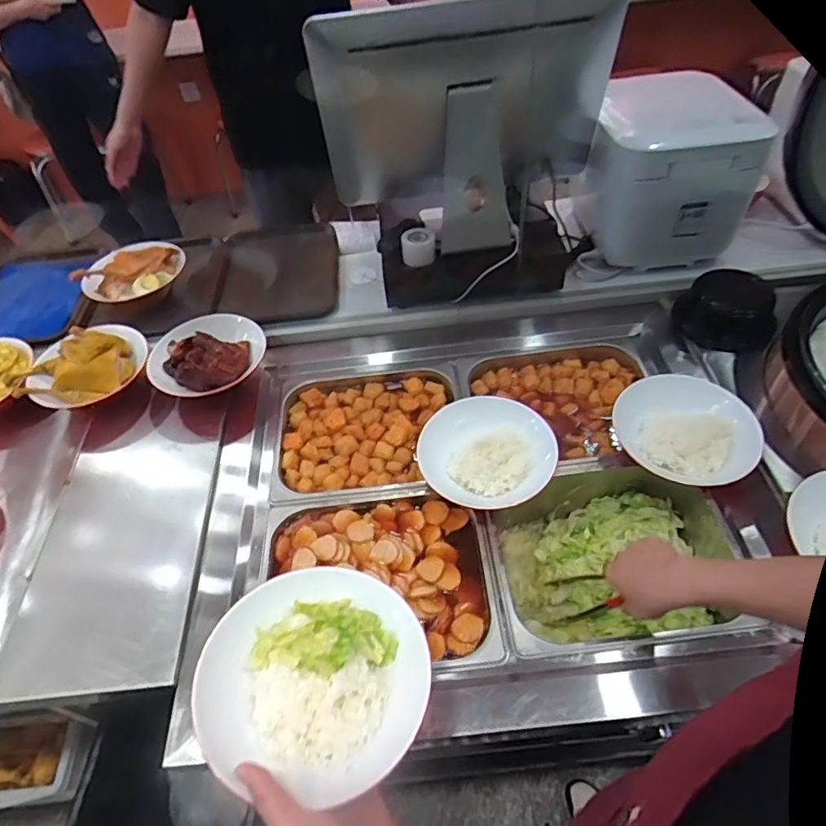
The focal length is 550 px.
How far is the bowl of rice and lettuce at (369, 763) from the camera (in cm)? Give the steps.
Opposite edges: (315, 567), (317, 811)
Actual span ≈ 21.2 cm
Apparent span = sqrt((317 - 315)^2 + (811 - 567)^2) = 244 px
Depth = focal length * actual span / apparent span = 550 * 21.2 / 244 = 47.8 cm
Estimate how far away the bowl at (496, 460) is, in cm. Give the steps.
Opposite edges: (415, 453), (558, 453)
Actual span ≈ 21.1 cm
Apparent span = 558 - 415 = 143 px
Depth = focal length * actual span / apparent span = 550 * 21.1 / 143 = 81.2 cm
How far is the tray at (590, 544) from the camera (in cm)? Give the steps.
Opposite edges: (497, 553), (751, 553)
Actual span ≈ 36.7 cm
Apparent span = 751 - 497 = 254 px
Depth = focal length * actual span / apparent span = 550 * 36.7 / 254 = 79.5 cm
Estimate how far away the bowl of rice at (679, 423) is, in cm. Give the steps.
Opposite edges: (613, 430), (762, 430)
Actual span ≈ 22.0 cm
Apparent span = 762 - 613 = 149 px
Depth = focal length * actual span / apparent span = 550 * 22.0 / 149 = 81.2 cm
